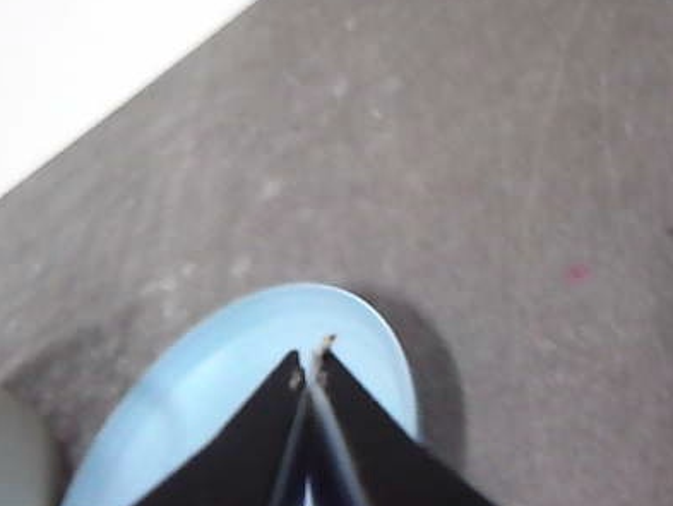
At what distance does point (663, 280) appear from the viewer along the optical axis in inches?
10.90

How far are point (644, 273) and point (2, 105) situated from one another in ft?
2.41

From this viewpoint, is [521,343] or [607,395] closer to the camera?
[607,395]

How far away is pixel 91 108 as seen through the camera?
32.66 inches

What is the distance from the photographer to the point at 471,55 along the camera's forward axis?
1.455 feet

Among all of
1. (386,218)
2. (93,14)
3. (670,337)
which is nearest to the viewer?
(670,337)

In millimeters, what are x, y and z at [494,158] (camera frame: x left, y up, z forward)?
(-76, 46, 373)

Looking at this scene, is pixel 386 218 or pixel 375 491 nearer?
pixel 375 491

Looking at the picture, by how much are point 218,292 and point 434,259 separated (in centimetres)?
15.5

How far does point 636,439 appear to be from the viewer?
24.9 centimetres

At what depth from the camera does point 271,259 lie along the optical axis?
17.49 inches

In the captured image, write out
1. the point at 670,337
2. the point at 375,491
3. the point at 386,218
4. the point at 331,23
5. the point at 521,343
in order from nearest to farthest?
the point at 375,491
the point at 670,337
the point at 521,343
the point at 386,218
the point at 331,23

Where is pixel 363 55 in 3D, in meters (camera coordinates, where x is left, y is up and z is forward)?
(-0.019, 0.137, 0.531)

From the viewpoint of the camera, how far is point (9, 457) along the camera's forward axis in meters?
0.37

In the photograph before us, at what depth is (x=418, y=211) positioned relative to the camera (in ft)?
1.27

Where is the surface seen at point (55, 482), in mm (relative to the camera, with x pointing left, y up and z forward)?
(142, -116, 392)

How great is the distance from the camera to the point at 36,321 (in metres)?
0.60

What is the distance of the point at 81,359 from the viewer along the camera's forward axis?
1.684 feet

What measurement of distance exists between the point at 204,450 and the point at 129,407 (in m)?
0.32

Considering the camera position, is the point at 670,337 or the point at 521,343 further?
the point at 521,343

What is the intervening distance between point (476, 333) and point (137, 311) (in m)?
0.27

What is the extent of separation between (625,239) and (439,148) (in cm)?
13.3

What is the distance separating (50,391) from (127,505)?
0.17 m
